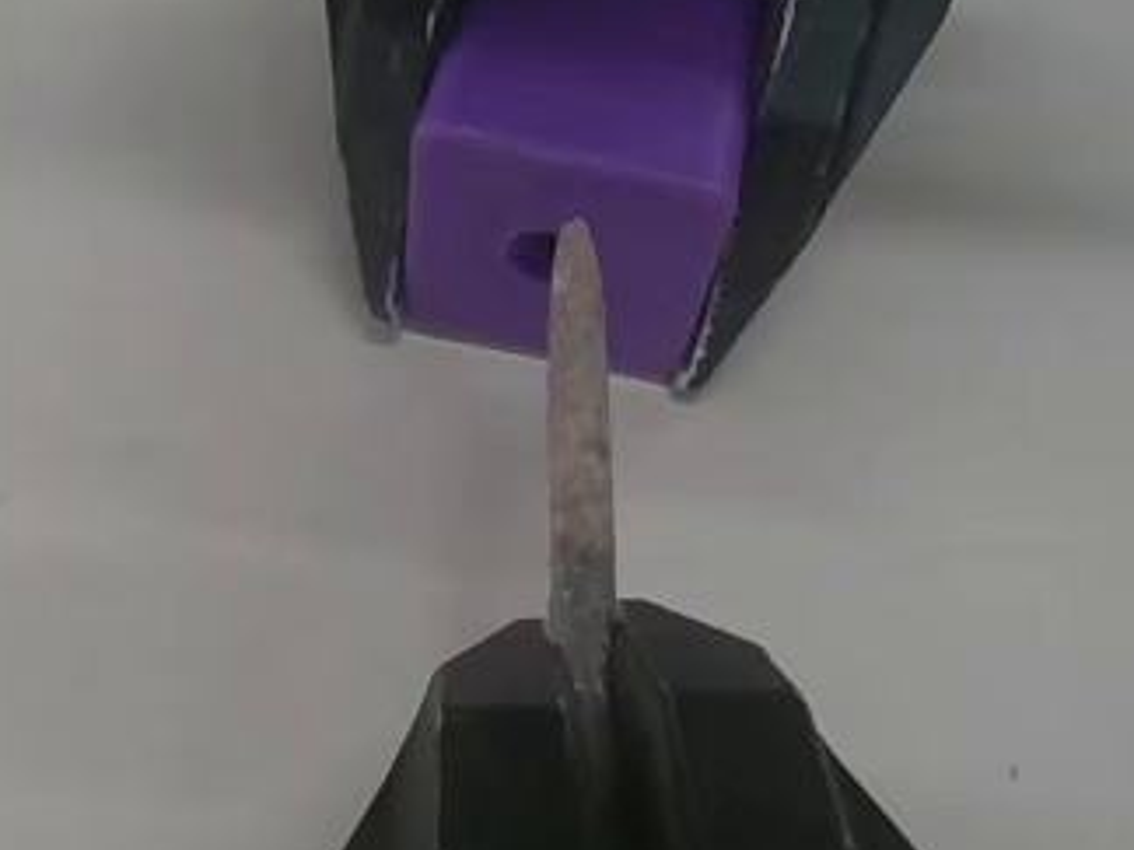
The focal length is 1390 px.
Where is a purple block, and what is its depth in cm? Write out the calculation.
Position in the image: (589, 89)
Opposite edges: (421, 118), (735, 185)
Apparent size = √((735 − 421)² + (185 − 118)²) = 321 px
Actual size ≈ 2.8 cm
Distance = focal length × actual size ÷ apparent size = 1390 × 2.8 ÷ 321 = 12.1 cm
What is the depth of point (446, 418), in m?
0.137
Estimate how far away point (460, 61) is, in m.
0.124
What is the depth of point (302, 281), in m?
0.144
